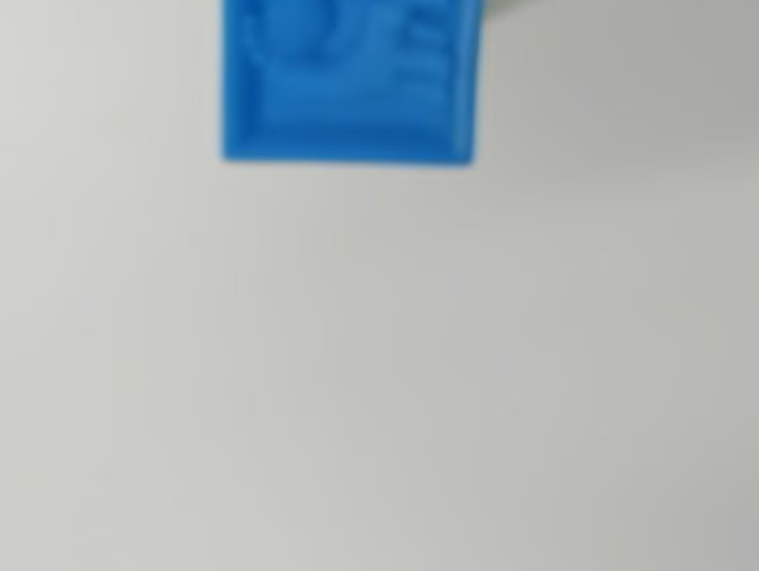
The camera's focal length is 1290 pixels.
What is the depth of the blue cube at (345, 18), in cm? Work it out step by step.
True size ≈ 5.2 cm
Edges: (225, 16), (480, 22)
Apparent size = √((480 − 225)² + (22 − 16)²) = 255 px
Distance from the camera = focal length × true size ÷ apparent size = 1290 × 5.2 ÷ 255 = 26.3 cm
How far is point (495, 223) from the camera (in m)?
0.385
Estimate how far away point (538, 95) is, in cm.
37.3
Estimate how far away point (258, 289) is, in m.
0.391
